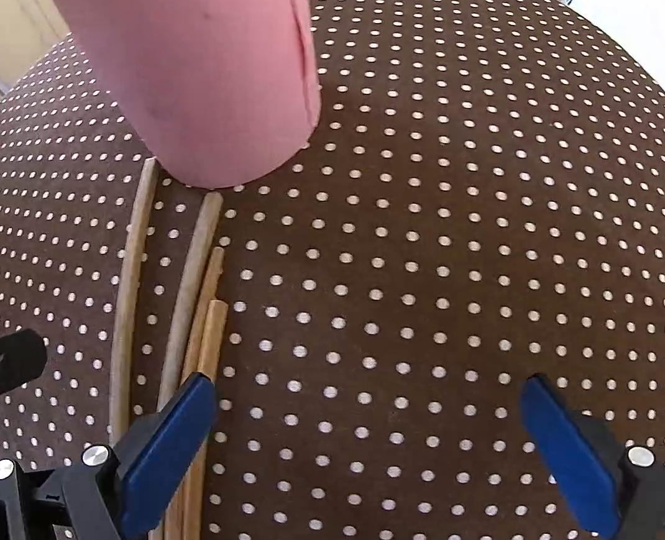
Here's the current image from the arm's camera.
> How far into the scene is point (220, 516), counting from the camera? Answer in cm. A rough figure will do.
11 cm
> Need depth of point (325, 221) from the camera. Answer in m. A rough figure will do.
0.15 m
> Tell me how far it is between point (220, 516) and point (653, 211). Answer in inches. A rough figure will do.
9 in
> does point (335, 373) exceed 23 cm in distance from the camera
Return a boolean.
false
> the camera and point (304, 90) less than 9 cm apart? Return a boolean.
false
